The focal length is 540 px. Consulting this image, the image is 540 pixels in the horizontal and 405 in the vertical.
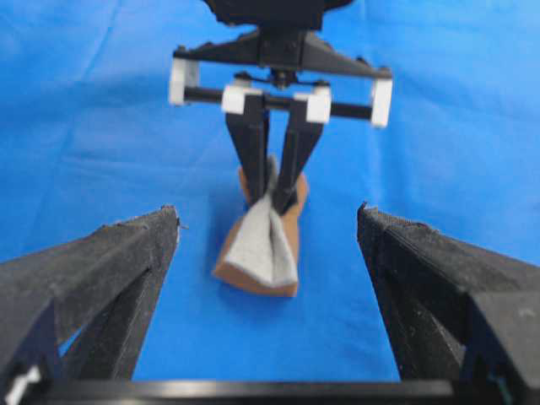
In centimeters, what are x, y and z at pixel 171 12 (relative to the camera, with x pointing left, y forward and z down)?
(9.2, 55.6, -19.4)

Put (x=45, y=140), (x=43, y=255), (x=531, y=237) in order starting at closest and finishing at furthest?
(x=43, y=255) → (x=531, y=237) → (x=45, y=140)

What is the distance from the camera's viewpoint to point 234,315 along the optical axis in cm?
35.3

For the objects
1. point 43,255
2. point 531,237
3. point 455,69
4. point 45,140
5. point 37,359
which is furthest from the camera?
point 455,69

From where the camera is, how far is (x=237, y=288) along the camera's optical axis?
364 millimetres

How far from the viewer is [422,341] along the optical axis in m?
0.127

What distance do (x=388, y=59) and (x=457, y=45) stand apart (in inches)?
3.02

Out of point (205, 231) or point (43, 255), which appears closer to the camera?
point (43, 255)

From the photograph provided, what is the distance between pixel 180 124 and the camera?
456 millimetres

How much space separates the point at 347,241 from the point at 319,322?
0.067 m

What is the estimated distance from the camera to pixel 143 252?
13.5cm

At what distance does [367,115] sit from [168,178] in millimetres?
174

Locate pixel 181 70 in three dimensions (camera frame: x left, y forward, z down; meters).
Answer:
(0.047, 0.324, -0.078)

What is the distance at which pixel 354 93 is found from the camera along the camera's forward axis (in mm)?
484

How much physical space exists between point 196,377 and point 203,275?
0.071 m

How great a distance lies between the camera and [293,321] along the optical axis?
1.150 feet

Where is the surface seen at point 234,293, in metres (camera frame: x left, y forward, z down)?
(0.017, 0.362, 0.063)

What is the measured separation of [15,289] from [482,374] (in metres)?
0.081

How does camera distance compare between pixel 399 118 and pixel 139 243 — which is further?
pixel 399 118

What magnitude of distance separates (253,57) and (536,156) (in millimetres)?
269

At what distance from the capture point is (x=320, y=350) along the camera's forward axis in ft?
1.109

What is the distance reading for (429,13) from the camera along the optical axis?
56.2 centimetres
